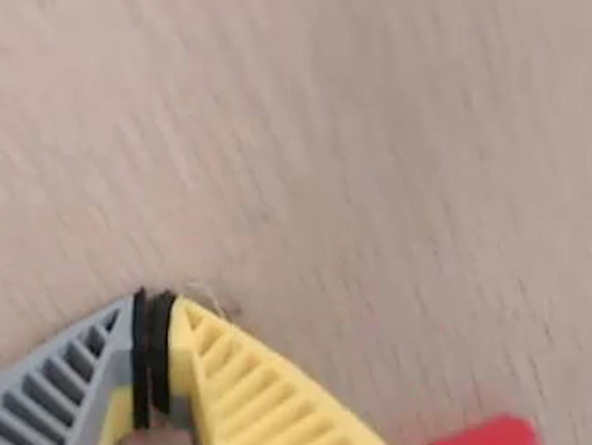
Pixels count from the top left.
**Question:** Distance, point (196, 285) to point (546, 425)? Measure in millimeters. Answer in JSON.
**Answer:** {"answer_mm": 77}

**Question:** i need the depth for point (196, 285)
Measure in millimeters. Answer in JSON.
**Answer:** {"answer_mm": 125}

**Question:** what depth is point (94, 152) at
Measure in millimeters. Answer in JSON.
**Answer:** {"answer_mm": 111}

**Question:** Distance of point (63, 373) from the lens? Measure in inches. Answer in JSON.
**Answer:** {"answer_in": 4}

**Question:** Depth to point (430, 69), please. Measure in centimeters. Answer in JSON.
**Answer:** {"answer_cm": 13}

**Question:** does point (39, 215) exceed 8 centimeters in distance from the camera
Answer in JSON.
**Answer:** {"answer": true}

